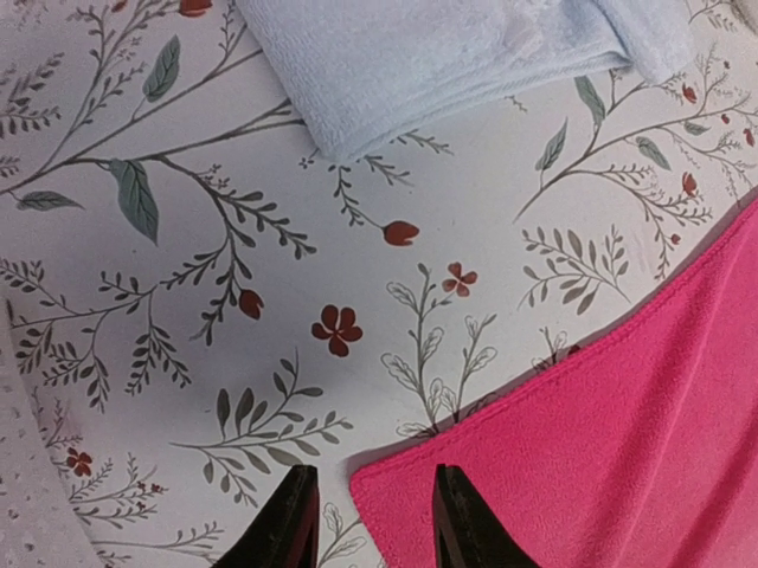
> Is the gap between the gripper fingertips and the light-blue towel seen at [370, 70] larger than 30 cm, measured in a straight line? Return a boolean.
false
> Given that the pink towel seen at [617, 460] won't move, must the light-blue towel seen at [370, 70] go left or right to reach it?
right
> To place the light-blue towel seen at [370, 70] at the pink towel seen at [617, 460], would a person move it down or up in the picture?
down
